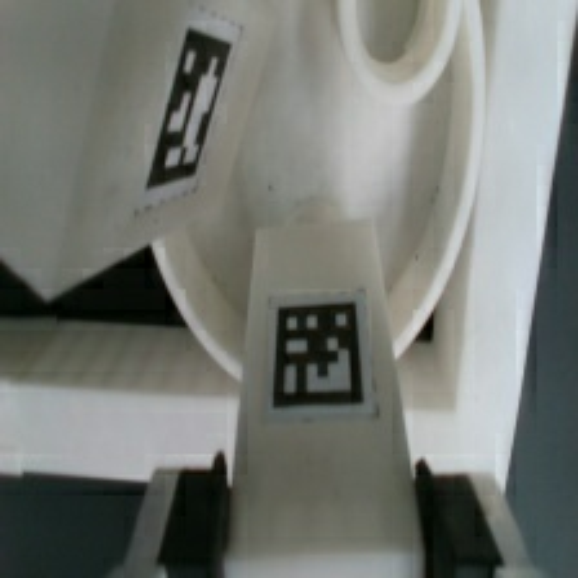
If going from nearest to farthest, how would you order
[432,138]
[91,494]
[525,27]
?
[525,27], [432,138], [91,494]

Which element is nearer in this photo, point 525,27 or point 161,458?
point 525,27

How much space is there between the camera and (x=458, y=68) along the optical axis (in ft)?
0.39

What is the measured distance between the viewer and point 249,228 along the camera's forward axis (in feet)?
0.48

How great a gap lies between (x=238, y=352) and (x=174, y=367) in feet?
0.08

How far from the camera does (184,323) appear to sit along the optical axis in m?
0.16

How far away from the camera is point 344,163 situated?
13.9 cm

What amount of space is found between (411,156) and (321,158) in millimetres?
30

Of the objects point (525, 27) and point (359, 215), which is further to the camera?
point (359, 215)

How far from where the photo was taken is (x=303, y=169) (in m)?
0.14

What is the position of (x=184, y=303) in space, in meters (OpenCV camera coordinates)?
(-0.035, 0.003, 0.132)

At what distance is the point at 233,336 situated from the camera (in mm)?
140

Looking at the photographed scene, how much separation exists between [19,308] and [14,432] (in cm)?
3.3

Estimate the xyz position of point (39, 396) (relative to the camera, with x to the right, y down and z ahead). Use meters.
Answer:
(-0.087, 0.022, 0.141)

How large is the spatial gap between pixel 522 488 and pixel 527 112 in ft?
0.33

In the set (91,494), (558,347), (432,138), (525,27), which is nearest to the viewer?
(525,27)

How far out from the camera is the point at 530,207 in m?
0.12

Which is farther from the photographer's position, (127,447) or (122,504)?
(122,504)

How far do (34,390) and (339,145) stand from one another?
4.51 inches

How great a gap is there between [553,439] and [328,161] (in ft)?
0.38

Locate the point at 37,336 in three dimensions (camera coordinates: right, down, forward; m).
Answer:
(-0.097, 0.011, 0.155)

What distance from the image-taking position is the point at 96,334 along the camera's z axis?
0.506 feet

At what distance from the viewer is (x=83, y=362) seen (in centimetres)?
14.6
